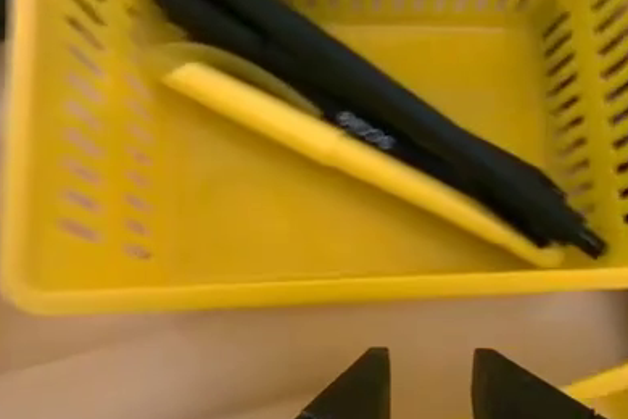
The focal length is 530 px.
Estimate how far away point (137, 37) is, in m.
0.153
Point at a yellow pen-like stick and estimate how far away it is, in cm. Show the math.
Location: (343, 155)
Opposite edges: (173, 69), (560, 263)
Apparent span = sqrt((560 - 173)**2 + (263 - 69)**2) = 433 px
Physical span ~ 12.9 cm
Distance = focal length * physical span / apparent span = 530 * 12.9 / 433 = 15.8 cm
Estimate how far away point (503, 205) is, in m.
0.156
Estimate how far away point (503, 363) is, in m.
0.098
